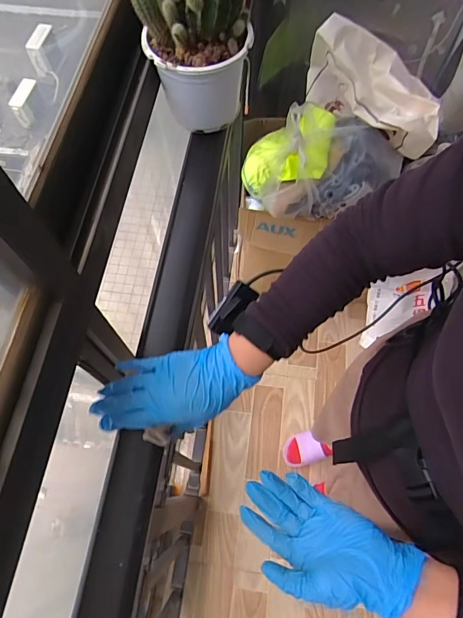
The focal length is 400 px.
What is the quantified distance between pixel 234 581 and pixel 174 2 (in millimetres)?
1368

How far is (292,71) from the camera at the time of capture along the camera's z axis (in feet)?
4.14

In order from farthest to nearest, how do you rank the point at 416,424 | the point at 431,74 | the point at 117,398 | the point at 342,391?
1. the point at 431,74
2. the point at 342,391
3. the point at 117,398
4. the point at 416,424

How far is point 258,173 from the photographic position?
1025 mm

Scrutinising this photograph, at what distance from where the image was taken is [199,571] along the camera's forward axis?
1195 mm

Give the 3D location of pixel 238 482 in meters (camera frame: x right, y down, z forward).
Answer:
(0.022, 0.555, 1.289)

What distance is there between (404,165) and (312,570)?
1004 millimetres

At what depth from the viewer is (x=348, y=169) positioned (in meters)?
0.95

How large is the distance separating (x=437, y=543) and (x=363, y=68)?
36.76 inches

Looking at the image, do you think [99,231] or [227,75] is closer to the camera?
[99,231]

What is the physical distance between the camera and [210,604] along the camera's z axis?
1155mm

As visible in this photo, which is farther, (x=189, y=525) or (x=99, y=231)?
(x=189, y=525)

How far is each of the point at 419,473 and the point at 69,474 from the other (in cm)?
82.7

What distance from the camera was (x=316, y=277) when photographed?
41.1 centimetres

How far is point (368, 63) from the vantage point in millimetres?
909

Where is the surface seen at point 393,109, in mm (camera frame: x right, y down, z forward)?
(363, -447, 903)

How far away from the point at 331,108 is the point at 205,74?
2.077ft

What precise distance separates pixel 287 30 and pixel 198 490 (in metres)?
1.43

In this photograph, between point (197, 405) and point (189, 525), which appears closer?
point (197, 405)

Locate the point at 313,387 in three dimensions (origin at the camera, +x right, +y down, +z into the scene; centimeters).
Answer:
(28.2, 27.0, 139.1)

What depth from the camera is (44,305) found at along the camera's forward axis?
0.36m

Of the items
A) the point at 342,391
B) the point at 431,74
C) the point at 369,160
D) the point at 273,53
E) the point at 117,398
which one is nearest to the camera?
the point at 117,398

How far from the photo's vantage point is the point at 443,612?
0.33 metres
